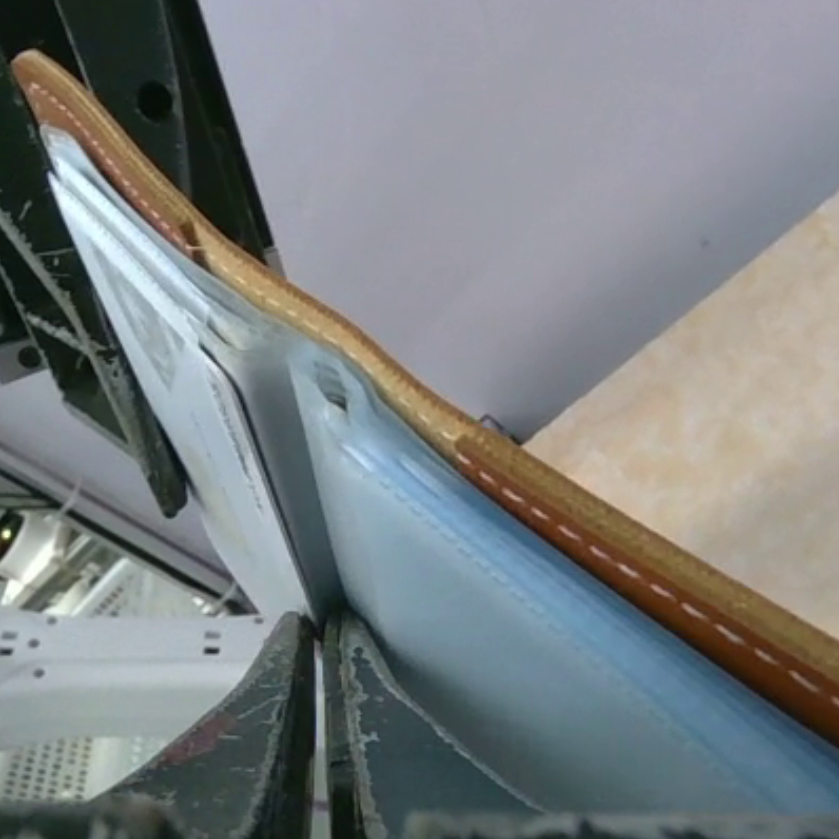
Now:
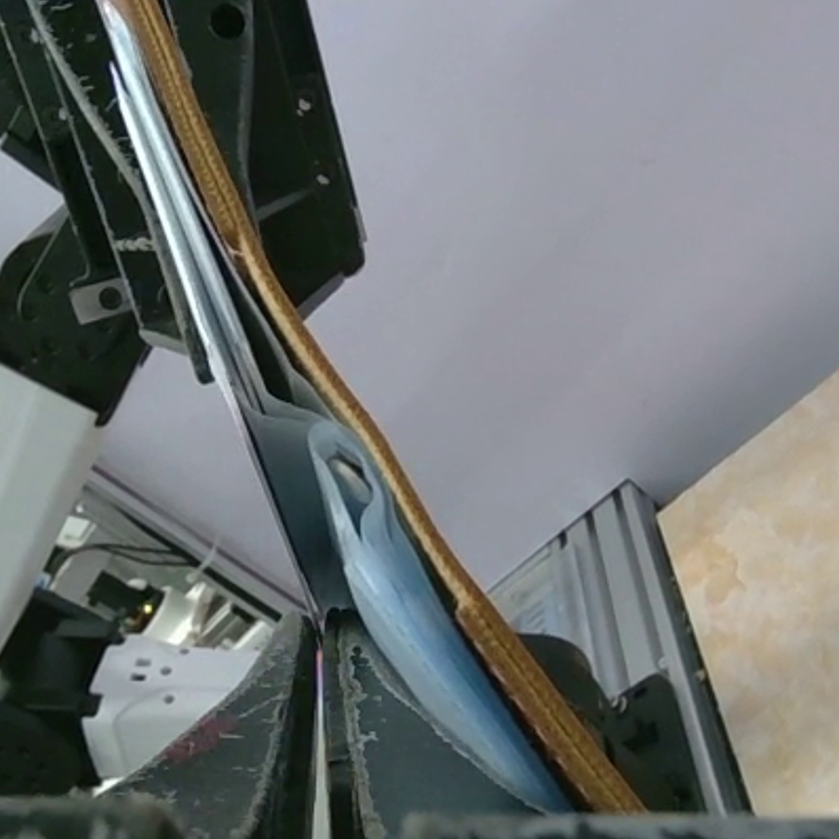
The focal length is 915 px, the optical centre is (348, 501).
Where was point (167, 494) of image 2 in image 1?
[22, 435]
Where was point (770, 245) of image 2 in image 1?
[624, 191]
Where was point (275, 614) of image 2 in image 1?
[141, 552]
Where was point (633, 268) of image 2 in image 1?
[494, 211]
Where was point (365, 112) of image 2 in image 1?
[221, 40]
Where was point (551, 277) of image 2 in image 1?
[413, 217]
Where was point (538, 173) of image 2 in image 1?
[401, 112]
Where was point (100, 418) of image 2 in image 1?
out of view
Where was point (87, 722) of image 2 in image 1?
out of view
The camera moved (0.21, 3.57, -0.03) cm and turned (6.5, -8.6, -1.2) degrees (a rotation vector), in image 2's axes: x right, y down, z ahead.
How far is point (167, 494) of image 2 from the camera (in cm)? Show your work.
In image 1: (22, 435)
Lens distortion: small
With the camera's turn undone = (22, 435) rotated by (-6.5, 8.6, 1.2) degrees = (171, 535)
Parallax in y = 535 - 494 = 41 px
Pixels from centre = 535 - 501 = 34 px
Depth = (focal length × move down - pixels from centre × move ahead) / parallax = (915 × 3.57 - 34 × (-0.03)) / 41 = (3266.55 - (-1.02)) / 41 = 3267.57 / 41 = 79.7 cm
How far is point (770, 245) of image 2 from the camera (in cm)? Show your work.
In image 1: (624, 191)
Lens distortion: small
With the camera's turn undone = (624, 191) rotated by (-6.5, 8.6, 1.2) degrees = (776, 296)
Parallax in y = 296 - 245 = 51 px
Pixels from centre = 296 - 501 = -205 px
Depth = (focal length × move down - pixels from centre × move ahead) / parallax = (915 × 3.57 - (-205) × (-0.03)) / 51 = (3266.55 - 6.15) / 51 = 3260.4 / 51 = 63.9 cm
